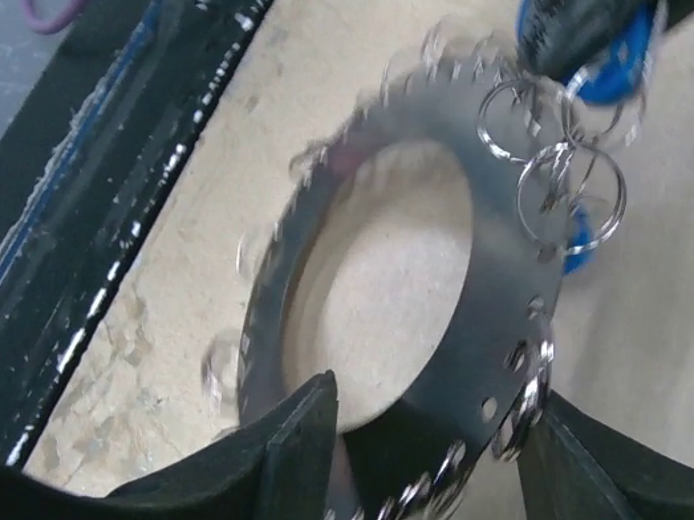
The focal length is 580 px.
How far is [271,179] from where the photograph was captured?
0.810 ft

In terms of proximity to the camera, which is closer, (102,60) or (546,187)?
(546,187)

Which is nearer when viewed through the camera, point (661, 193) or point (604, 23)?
point (604, 23)

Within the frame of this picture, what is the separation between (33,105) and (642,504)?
13.48 inches

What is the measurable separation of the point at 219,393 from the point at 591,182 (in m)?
0.154

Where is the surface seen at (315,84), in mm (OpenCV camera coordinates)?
(-13, -76, 256)

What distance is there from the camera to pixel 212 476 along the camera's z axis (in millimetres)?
82

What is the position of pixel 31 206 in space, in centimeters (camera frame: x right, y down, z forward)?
(-14.7, -2.5, 29.3)

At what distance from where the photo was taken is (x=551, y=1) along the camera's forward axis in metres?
0.104

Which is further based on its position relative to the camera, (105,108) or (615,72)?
(105,108)

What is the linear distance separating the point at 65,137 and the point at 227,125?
0.089 m

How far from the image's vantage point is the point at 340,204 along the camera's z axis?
0.740ft

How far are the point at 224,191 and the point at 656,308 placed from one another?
0.177 metres

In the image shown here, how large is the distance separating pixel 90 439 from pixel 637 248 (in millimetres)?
216

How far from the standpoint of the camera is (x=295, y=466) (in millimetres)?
99

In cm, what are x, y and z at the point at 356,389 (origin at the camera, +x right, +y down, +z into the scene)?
(0.4, 4.4, 19.8)

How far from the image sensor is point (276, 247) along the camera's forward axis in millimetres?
227

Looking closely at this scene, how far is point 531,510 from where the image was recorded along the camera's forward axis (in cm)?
11.1

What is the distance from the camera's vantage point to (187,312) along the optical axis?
241 mm

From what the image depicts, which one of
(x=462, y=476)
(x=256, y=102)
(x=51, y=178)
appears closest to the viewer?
(x=462, y=476)

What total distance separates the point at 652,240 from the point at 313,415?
12.3 centimetres

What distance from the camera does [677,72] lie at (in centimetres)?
18.7

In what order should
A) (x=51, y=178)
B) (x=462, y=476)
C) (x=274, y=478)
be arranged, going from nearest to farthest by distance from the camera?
(x=274, y=478)
(x=462, y=476)
(x=51, y=178)
